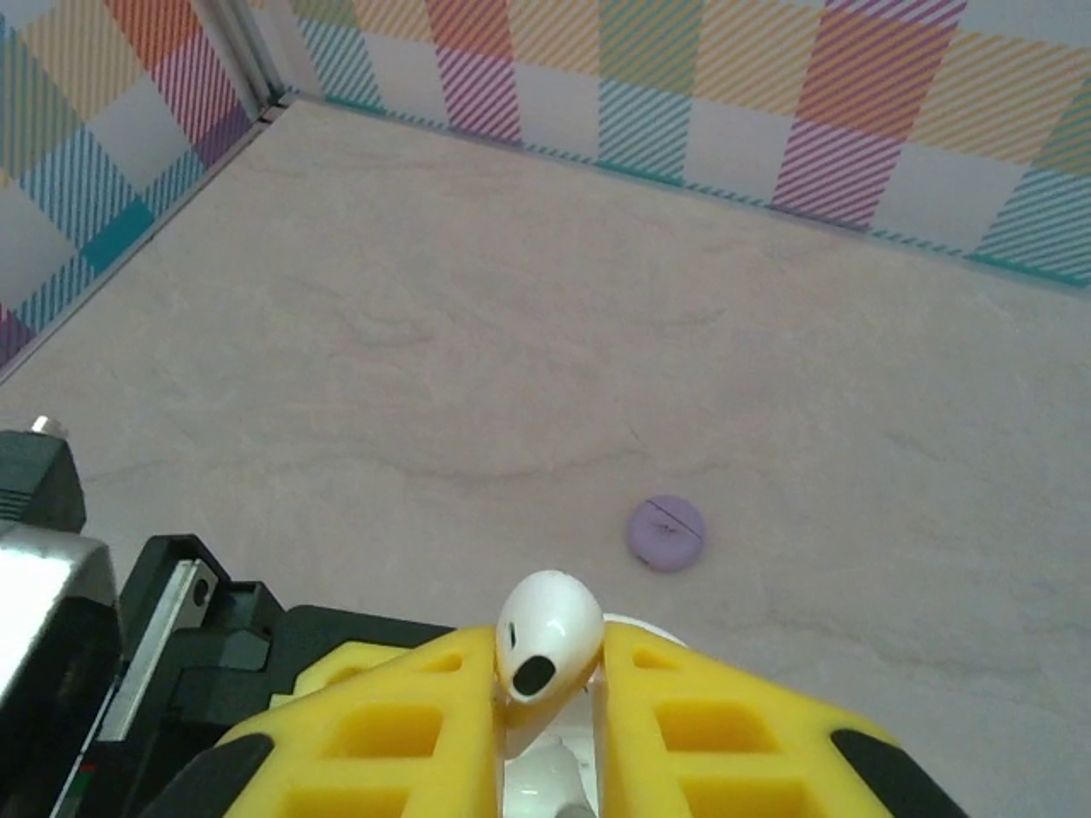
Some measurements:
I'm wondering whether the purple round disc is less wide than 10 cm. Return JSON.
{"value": true}
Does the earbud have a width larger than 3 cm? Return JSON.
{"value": false}
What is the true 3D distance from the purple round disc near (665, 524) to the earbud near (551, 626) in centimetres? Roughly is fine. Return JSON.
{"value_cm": 37}
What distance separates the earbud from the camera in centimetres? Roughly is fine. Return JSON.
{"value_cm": 8}
